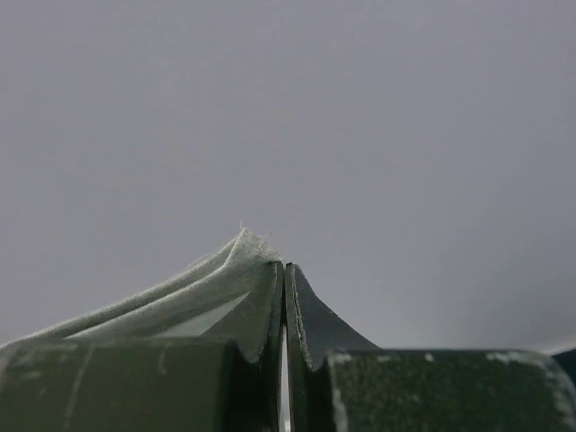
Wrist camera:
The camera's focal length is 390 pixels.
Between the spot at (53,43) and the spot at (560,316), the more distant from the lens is the spot at (560,316).
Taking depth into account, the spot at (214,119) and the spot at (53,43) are 16.9 cm apart.
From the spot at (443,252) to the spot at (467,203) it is 7.7 cm.
